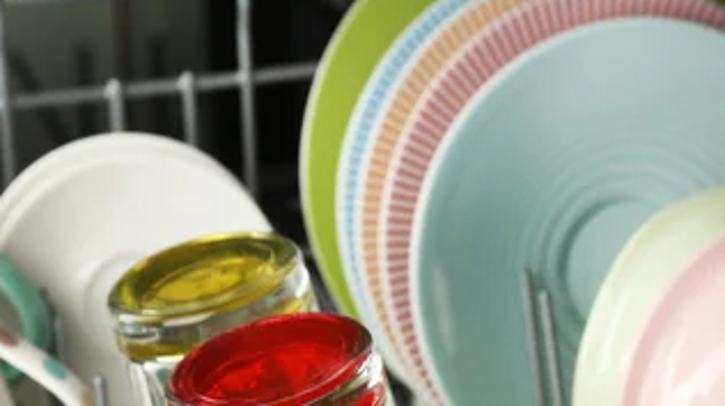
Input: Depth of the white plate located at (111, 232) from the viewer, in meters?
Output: approx. 1.194m
